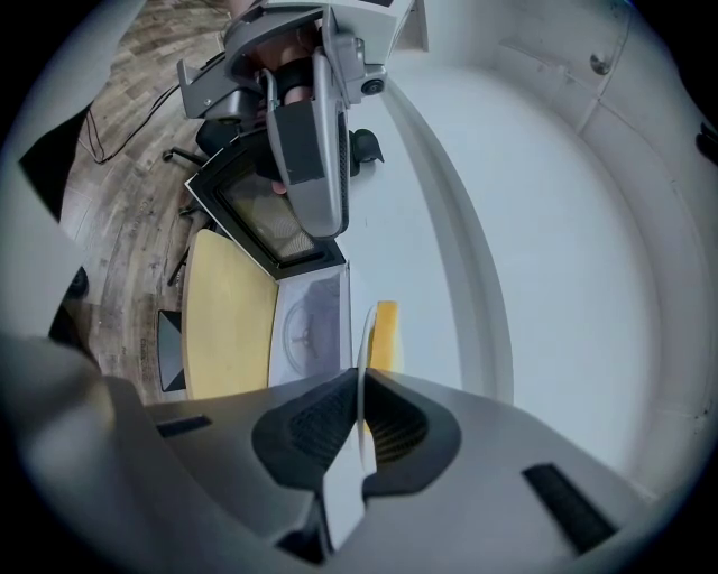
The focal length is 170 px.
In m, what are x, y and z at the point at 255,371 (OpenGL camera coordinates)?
(-0.281, -0.222, -0.372)

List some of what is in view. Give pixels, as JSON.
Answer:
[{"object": "plate", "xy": [364, 349]}]

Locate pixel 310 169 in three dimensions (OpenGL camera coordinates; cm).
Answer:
(-2.5, 5.6, -7.0)

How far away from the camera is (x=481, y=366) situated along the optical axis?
649 millimetres

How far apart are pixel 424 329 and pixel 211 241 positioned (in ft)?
2.703

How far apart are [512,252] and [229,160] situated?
936mm

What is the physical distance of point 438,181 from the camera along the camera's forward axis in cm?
88.2

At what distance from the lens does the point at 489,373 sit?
631 millimetres

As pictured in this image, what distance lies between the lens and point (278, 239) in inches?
15.66

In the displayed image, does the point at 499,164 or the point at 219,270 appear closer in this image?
the point at 219,270

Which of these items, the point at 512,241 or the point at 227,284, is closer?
the point at 227,284

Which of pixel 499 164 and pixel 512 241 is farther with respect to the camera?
pixel 499 164

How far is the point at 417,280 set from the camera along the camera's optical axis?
2.597ft

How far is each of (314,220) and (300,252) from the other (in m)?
0.372

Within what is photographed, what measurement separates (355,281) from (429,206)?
27.38 inches

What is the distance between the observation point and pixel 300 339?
484 mm

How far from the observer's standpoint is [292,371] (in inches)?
16.91

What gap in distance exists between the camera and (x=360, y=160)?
873 mm
